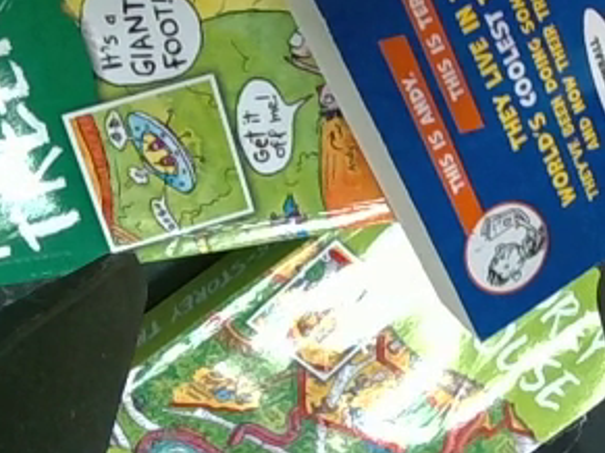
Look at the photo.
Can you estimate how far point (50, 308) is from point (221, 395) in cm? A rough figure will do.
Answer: about 16 centimeters
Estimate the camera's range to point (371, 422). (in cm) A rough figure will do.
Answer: about 29 centimeters
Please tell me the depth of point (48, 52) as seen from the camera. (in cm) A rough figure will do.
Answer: about 19 centimeters
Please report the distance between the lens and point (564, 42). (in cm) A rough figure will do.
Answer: about 19 centimeters
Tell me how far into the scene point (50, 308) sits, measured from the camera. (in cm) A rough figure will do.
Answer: about 11 centimeters
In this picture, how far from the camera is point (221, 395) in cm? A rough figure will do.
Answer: about 27 centimeters
